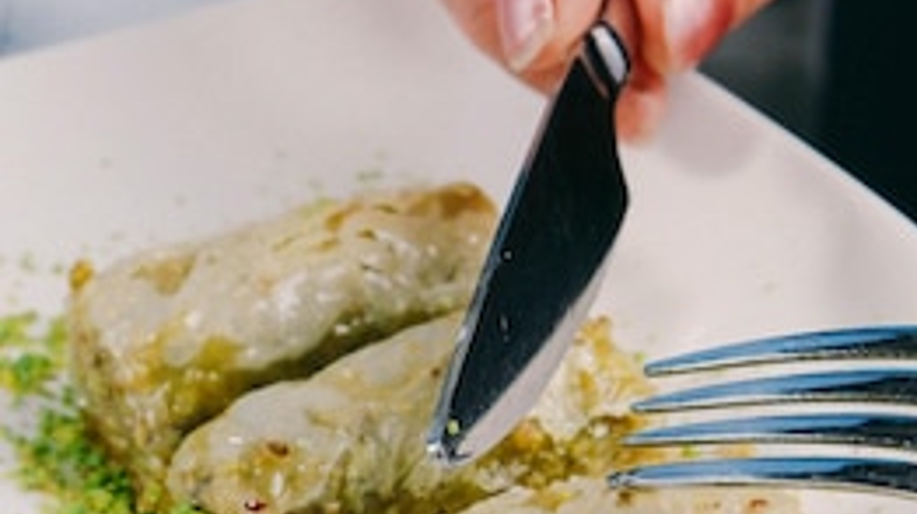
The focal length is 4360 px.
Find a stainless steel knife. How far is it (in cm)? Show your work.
Position in the image: (540, 257)
Opposite edges: (460, 459), (621, 40)
Size in the image = sqrt((621 - 460)^2 + (459 - 40)^2) = 449 px
Physical size: about 6.6 cm
Depth = focal length * physical size / size in the image = 4360 * 6.6 / 449 = 64.1 cm
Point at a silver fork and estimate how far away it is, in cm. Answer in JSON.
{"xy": [901, 421], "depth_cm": 60.4}
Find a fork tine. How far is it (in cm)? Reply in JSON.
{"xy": [834, 347], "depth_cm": 61.9}
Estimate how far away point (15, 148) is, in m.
0.709
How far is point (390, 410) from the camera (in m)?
0.651
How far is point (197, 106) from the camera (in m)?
0.724
